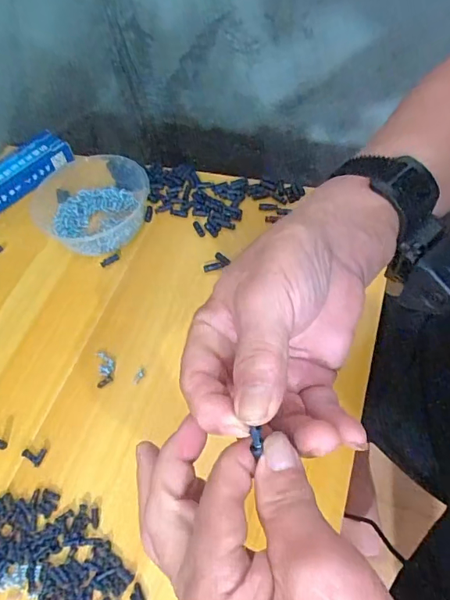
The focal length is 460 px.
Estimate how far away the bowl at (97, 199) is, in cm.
59.0
